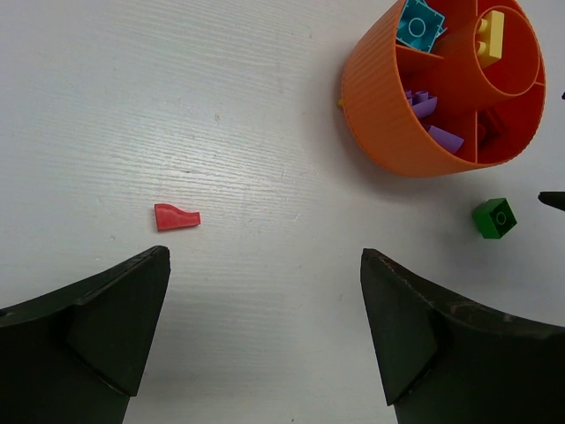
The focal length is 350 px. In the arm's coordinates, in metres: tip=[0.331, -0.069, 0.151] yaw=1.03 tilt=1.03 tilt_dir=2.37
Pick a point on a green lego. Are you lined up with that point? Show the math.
Green lego: at (493, 216)
Spot straight below the gripper: (208, 252)
Error right in the picture ≈ 0.289 m
Error up in the picture ≈ 0.039 m
Picture right, in the arm's axes = (cos(yaw), sin(yaw)) = (cos(1.03), sin(1.03)) = (0.515, 0.857)
Picture up, in the arm's axes = (-sin(yaw), cos(yaw)) = (-0.857, 0.515)
Move = error right * picture right + error up * picture up = 0.289 * (0.515, 0.857) + 0.039 * (-0.857, 0.515) = (0.115, 0.268) m
Goal = tip + move = (0.331, -0.069) + (0.115, 0.268) = (0.446, 0.199) m
Length of the move = sqrt(0.115^2 + 0.268^2) = 0.292 m
Lined up (within 0.02 m)? 0.292 >= 0.02, so no
